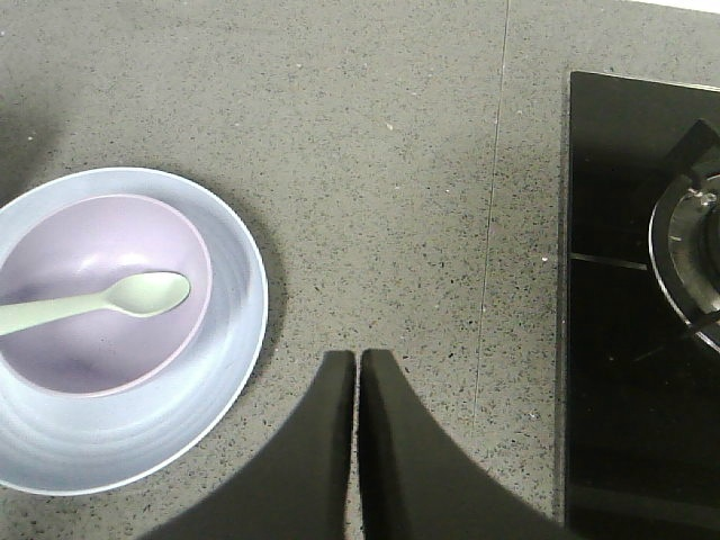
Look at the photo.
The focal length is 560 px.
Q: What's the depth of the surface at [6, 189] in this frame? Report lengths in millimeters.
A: 434 millimeters
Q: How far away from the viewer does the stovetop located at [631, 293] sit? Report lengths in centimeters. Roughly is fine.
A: 41 centimeters
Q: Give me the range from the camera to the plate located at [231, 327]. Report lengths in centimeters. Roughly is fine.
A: 38 centimeters
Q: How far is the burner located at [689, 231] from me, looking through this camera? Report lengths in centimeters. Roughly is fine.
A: 43 centimeters
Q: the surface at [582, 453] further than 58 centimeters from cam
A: No
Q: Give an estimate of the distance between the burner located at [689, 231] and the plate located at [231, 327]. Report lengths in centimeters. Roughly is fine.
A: 35 centimeters
